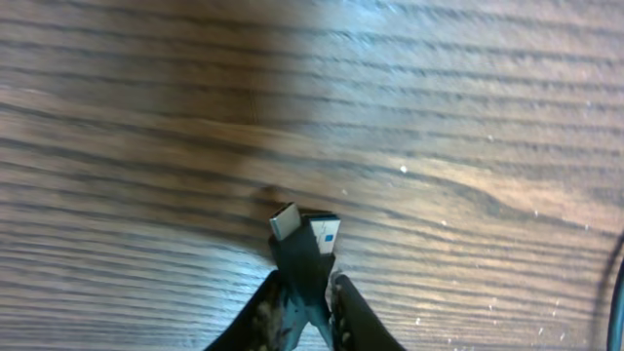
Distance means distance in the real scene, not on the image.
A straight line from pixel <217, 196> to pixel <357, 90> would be 5.0 centimeters long.
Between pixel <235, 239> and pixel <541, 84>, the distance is 10.5 centimeters.
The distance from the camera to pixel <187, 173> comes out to 9.0 centimeters.
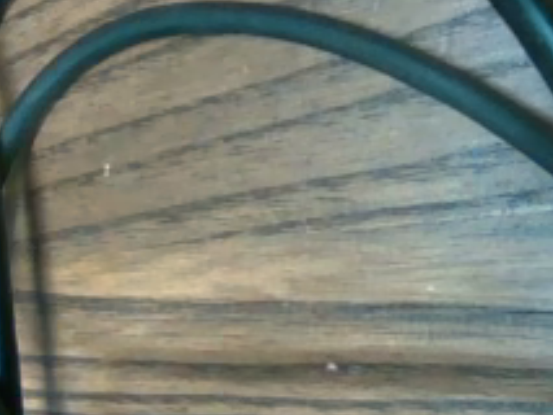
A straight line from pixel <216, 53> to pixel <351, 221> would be 3.1 centimeters long.
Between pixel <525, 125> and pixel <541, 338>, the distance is 2.5 centimeters.
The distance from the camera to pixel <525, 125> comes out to 9.8 centimeters.
